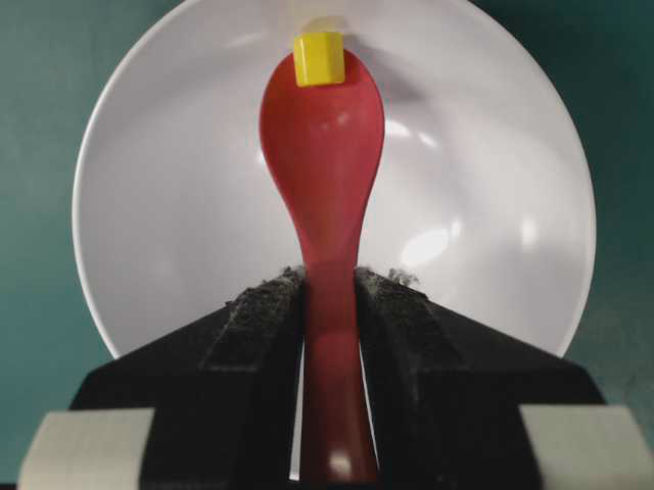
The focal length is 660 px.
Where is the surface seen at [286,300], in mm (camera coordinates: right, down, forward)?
(-7, 9, 123)

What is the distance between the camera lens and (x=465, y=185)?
0.219 m

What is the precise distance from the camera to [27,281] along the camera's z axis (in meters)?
0.274

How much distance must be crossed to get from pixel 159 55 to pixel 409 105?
0.079 meters

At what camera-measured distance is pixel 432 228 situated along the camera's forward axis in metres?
0.228

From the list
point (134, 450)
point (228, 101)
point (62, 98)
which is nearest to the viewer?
point (134, 450)

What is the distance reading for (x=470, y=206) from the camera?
0.221 meters

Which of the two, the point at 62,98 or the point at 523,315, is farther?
the point at 62,98

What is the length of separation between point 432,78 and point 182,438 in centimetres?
15.4

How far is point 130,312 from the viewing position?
8.15 inches

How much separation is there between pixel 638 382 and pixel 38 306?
0.774 ft

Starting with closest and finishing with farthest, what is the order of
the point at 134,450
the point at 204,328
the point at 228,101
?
the point at 134,450 → the point at 204,328 → the point at 228,101

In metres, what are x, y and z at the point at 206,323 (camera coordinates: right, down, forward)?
(-0.019, 0.011, 0.107)

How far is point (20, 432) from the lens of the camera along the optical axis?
0.293 metres

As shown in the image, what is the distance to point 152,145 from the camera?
206mm

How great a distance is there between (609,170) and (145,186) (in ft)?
0.505

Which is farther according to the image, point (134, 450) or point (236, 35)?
point (236, 35)

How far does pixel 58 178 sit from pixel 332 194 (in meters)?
0.153

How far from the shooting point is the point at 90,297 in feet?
0.654

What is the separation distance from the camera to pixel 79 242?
0.646 ft

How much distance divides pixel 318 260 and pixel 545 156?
0.261ft

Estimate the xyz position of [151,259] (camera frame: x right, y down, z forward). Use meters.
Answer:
(-0.055, 0.002, 0.215)

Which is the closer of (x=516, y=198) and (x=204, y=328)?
(x=204, y=328)
